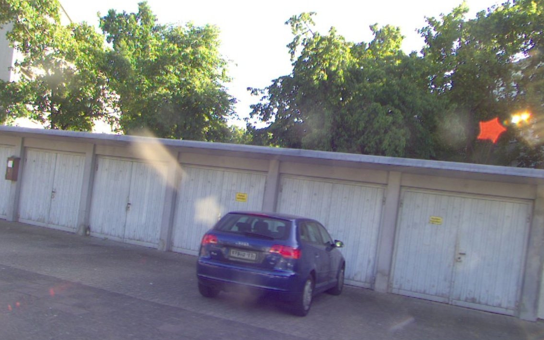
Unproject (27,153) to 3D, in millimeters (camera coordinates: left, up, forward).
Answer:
(7589, 484, 14666)

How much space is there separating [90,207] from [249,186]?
4.98 metres

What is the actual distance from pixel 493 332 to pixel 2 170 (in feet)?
47.3

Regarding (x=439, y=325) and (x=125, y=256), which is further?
(x=125, y=256)

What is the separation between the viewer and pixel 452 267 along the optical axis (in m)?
9.84

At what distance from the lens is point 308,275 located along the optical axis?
266 inches

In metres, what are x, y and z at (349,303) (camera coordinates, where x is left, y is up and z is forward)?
(-1.45, -2.40, 8.74)

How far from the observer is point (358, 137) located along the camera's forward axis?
1955 centimetres

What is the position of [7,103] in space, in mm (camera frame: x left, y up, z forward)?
(11734, 2807, 21223)

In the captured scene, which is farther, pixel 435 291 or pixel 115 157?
pixel 115 157

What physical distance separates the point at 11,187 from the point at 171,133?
360 inches

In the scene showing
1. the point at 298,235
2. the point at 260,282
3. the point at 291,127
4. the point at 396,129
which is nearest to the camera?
the point at 260,282

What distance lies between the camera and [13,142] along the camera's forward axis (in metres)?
14.8

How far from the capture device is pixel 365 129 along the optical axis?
20.4 metres

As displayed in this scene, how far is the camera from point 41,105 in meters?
21.6

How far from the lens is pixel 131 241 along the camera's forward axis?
42.2 ft

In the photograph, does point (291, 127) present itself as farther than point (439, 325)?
Yes

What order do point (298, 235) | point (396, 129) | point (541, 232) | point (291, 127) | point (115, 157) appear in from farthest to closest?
1. point (291, 127)
2. point (396, 129)
3. point (115, 157)
4. point (541, 232)
5. point (298, 235)

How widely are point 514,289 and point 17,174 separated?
45.4ft

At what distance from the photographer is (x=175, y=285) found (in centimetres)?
808

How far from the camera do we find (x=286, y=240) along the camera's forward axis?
661 cm

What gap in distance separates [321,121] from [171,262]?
45.0ft

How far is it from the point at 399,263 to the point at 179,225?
222 inches
